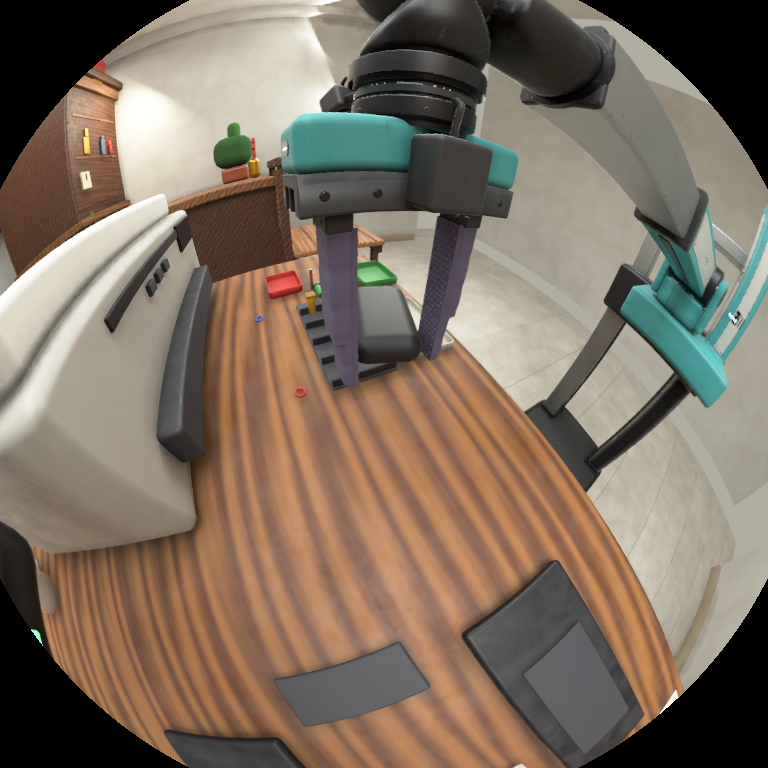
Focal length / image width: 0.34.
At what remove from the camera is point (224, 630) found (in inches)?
6.46

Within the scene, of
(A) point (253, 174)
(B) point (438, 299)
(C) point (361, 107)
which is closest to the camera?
(C) point (361, 107)

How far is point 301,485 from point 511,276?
3.266m

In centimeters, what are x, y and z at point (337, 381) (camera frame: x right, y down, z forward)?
(-7.3, -0.4, 40.4)

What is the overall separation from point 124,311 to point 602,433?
7.030 feet

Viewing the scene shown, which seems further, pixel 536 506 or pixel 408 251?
pixel 408 251

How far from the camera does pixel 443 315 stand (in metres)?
0.190

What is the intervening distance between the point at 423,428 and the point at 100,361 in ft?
1.371

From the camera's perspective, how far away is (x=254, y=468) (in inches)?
12.46

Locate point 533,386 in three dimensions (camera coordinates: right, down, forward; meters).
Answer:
(0.994, 0.017, 1.530)

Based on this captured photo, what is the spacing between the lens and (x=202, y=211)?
3.865 feet

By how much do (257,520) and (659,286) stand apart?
3.120ft

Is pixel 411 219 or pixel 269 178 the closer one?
pixel 269 178

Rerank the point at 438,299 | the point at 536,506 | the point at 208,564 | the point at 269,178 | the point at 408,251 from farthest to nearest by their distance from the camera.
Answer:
the point at 408,251 → the point at 269,178 → the point at 536,506 → the point at 208,564 → the point at 438,299

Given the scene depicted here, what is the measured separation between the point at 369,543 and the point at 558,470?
0.309 meters

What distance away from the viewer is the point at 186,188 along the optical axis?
153.3 centimetres

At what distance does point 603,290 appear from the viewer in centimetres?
211.7

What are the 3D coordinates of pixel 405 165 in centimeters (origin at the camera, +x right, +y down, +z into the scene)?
(0.9, -9.6, 8.6)

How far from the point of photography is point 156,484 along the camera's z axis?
0.189 m

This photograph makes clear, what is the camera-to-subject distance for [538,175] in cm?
214.9

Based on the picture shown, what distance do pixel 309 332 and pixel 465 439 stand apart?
0.355 metres

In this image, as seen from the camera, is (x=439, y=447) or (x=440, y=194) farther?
(x=439, y=447)

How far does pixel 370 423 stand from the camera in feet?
1.247
